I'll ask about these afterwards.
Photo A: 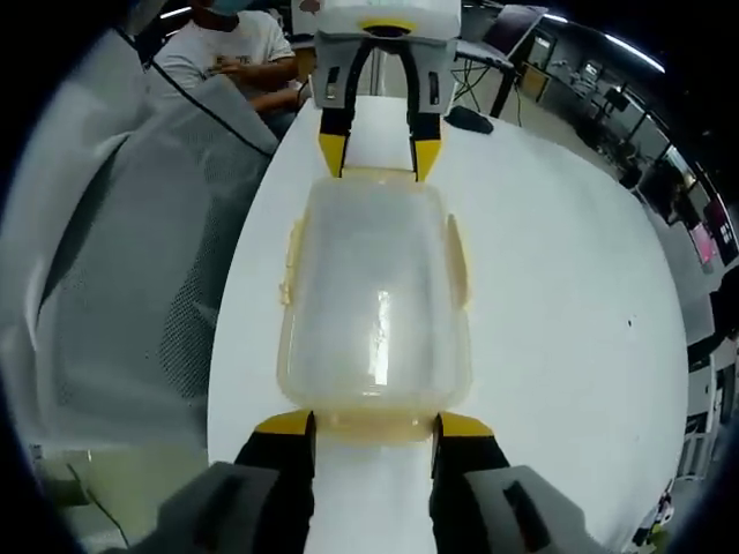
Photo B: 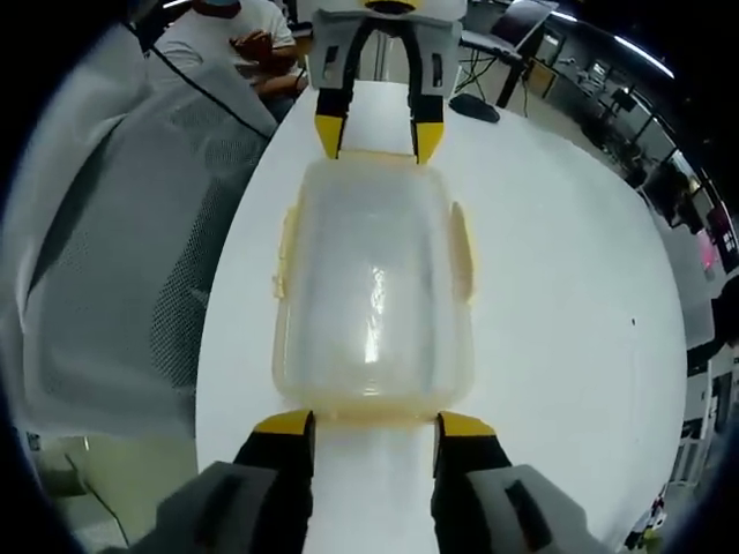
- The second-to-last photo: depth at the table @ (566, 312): 9.1 in
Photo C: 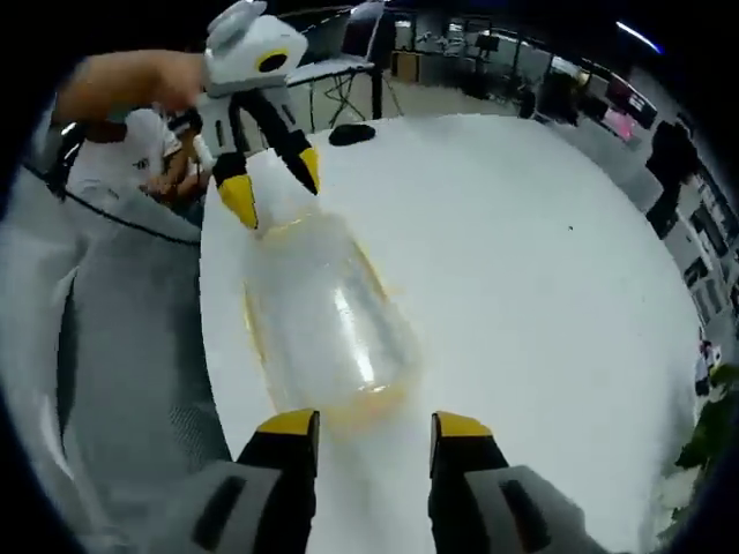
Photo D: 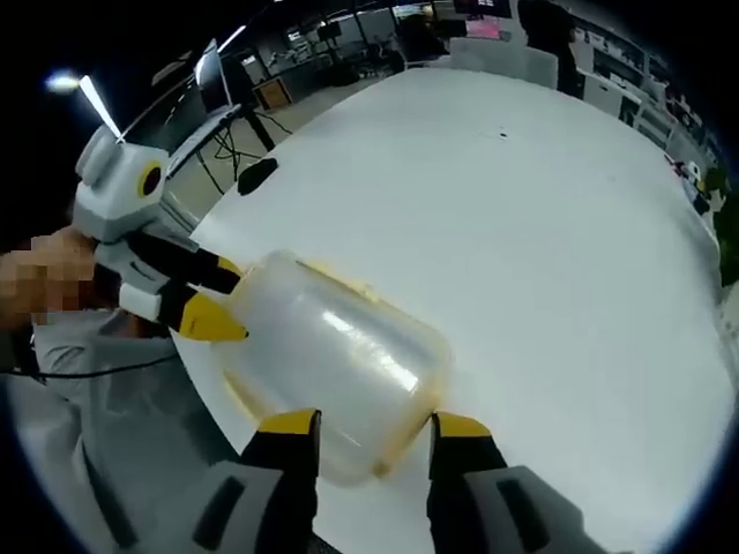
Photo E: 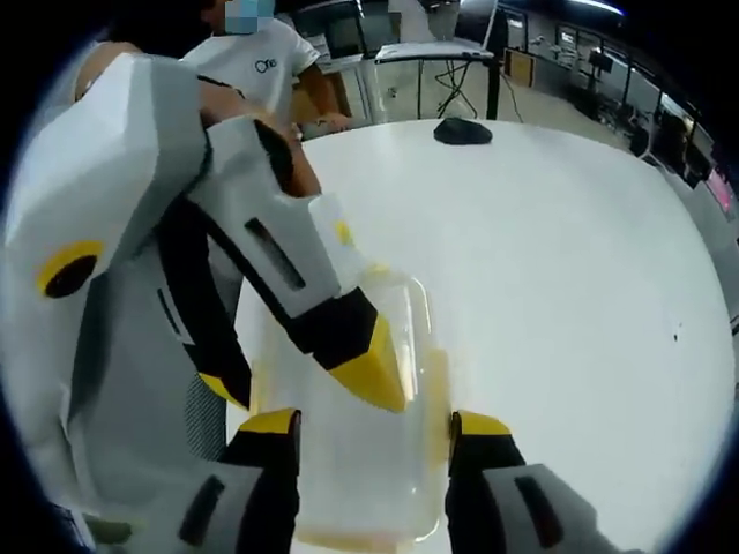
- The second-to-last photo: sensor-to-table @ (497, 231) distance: 9.0 in
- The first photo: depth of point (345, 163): 11.7 in
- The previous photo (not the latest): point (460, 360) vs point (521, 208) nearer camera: point (460, 360)
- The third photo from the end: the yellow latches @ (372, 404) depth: 8.2 in
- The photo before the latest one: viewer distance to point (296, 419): 3.6 in
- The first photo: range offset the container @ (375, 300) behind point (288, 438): 4.2 in
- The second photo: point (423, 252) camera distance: 8.6 in
